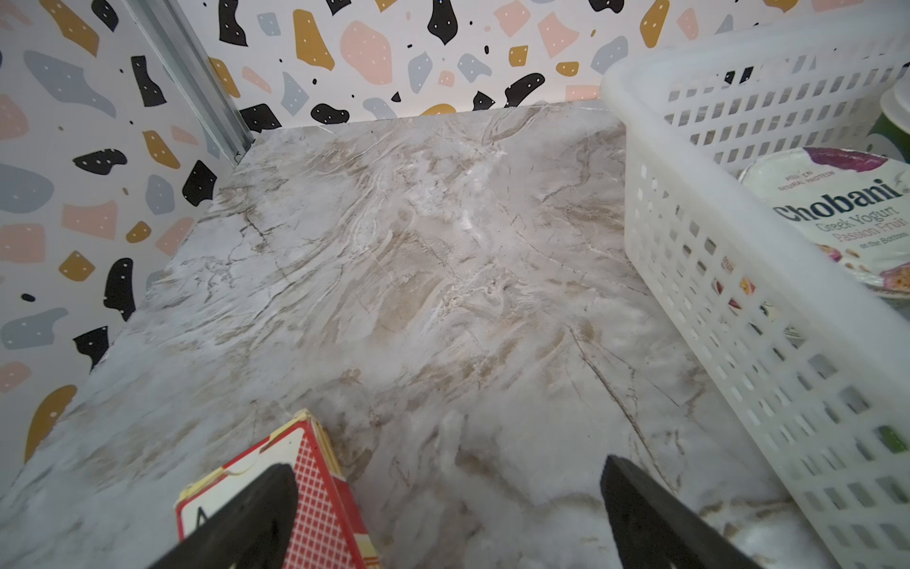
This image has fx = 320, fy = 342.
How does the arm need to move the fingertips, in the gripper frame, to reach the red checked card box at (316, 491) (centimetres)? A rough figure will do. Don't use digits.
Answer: Left by six centimetres, down by five centimetres, forward by three centimetres.
